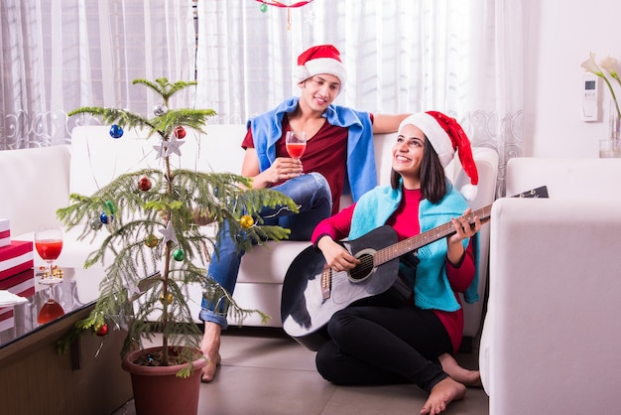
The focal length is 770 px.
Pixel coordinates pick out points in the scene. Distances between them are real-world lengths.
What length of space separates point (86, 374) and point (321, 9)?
2.29m

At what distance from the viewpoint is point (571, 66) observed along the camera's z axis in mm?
3535

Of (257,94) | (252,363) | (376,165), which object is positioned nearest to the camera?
(252,363)

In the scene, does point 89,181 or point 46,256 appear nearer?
point 46,256

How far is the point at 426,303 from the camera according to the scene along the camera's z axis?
8.38ft

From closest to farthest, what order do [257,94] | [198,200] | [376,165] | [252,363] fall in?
1. [198,200]
2. [252,363]
3. [376,165]
4. [257,94]

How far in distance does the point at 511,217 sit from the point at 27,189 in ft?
7.94

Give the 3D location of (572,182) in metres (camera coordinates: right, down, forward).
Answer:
(0.95, -0.09, 2.79)

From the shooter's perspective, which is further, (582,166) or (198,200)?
(582,166)

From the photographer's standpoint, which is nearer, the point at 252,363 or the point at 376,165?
the point at 252,363

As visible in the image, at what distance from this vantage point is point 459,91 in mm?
3654

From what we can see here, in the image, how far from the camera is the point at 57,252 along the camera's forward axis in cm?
223

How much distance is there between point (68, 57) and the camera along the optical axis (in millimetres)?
4180

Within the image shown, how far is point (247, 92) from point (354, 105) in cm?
56

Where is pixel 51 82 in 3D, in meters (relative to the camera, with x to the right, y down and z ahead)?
(-1.42, -0.68, 4.20)

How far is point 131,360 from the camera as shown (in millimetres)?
2086

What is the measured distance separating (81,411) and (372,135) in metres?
1.66

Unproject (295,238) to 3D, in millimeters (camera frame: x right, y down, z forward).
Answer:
(-61, 125, 3066)

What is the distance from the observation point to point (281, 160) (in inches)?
117

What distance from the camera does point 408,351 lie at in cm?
237

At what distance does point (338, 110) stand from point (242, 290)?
2.87 feet

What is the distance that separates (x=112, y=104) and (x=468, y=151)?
87.1 inches

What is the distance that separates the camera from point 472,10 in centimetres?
355
